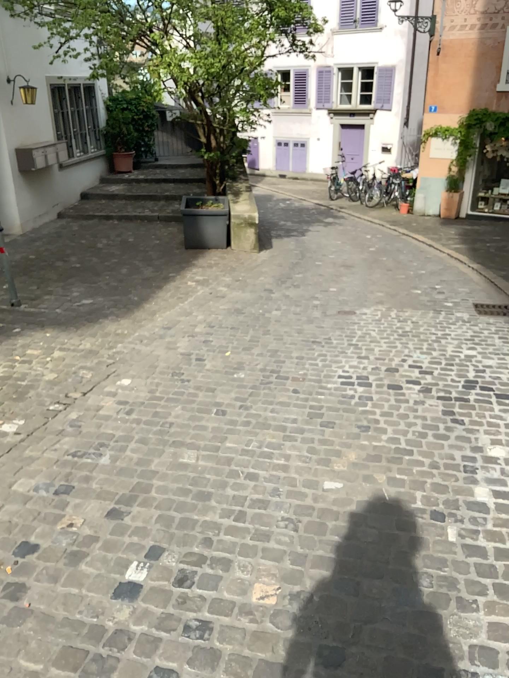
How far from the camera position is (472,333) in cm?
476

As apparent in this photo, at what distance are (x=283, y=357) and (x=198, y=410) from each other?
1.03 m

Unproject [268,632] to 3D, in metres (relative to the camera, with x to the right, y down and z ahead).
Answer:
(0.05, 0.97, 1.83)

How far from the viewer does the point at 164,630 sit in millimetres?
1838

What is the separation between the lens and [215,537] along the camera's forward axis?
2283 millimetres

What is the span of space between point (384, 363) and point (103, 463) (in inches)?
85.7

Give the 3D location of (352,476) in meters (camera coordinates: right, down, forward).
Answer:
(0.47, 0.69, 2.70)

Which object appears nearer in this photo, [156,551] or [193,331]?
[156,551]

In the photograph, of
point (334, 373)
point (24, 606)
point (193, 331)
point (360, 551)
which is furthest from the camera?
point (193, 331)

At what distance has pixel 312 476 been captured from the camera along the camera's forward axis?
2.70m

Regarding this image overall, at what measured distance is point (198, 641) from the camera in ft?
5.91

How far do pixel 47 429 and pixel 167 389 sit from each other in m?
0.79

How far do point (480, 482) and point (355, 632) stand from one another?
1.13 meters

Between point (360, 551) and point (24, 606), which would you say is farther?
point (360, 551)

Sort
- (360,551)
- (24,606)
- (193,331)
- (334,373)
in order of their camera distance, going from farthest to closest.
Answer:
1. (193,331)
2. (334,373)
3. (360,551)
4. (24,606)

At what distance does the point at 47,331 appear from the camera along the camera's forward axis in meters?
4.66

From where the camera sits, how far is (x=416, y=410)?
3371 mm

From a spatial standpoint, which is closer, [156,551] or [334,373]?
[156,551]

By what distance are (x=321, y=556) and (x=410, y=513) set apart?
49cm

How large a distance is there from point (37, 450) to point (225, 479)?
40.9 inches

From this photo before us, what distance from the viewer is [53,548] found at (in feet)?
7.32

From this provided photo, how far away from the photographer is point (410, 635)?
1.82m

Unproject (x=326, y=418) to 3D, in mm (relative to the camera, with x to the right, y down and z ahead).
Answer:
(421, 503, 3281)
